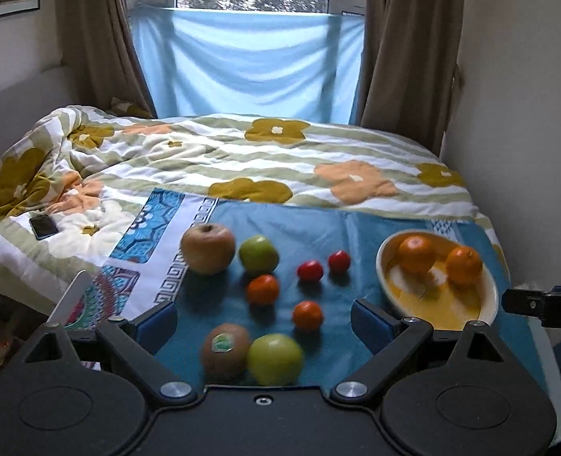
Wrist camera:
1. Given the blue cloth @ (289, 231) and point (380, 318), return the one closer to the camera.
Point (380, 318)
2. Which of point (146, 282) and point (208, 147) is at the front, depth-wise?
Point (146, 282)
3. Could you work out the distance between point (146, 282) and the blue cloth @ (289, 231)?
23 cm
